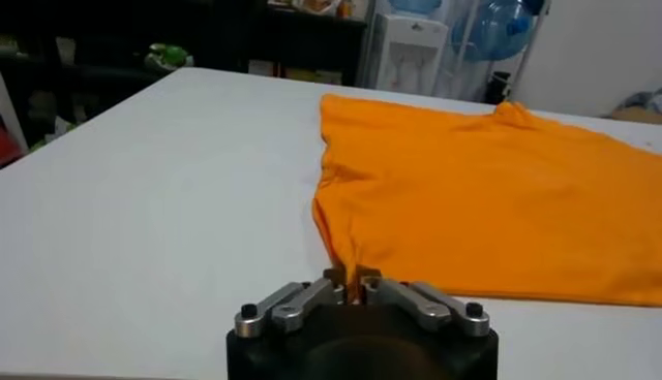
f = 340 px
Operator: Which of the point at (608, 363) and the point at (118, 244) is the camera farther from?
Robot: the point at (118, 244)
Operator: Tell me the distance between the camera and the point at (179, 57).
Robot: 65.4 inches
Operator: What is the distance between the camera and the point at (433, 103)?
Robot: 25.6 inches
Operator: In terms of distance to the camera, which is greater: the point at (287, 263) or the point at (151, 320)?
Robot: the point at (287, 263)
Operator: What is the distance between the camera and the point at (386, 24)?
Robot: 61.2 inches
